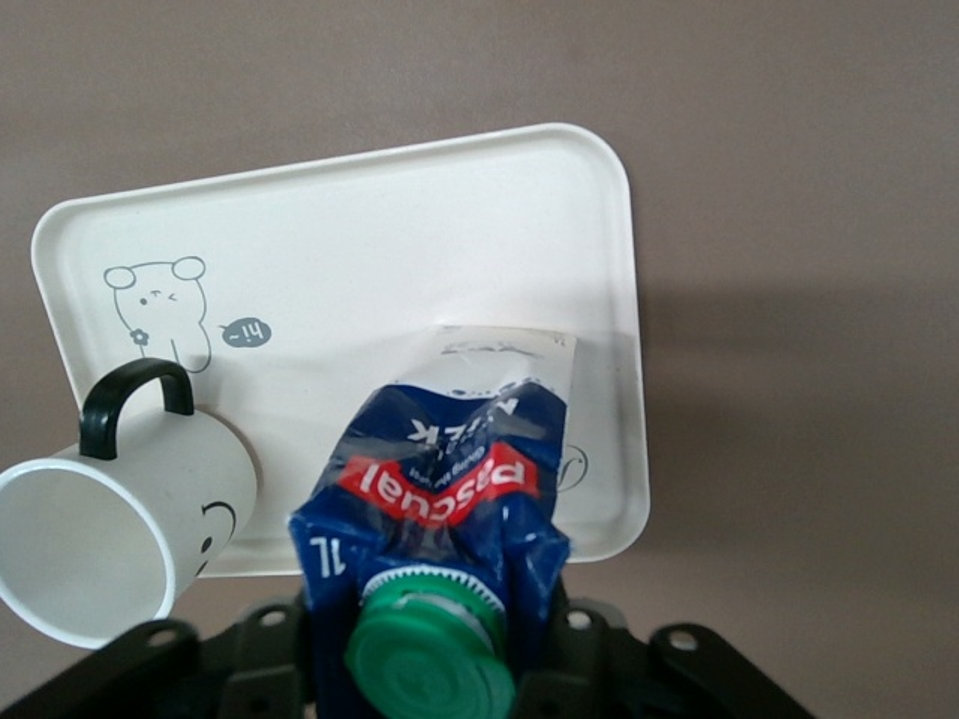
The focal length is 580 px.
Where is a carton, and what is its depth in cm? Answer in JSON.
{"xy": [442, 480], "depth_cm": 13.4}
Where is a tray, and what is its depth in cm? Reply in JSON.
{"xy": [375, 255], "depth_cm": 28.9}
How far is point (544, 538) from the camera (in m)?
0.12
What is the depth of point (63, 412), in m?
0.34
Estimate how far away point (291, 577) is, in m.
0.35
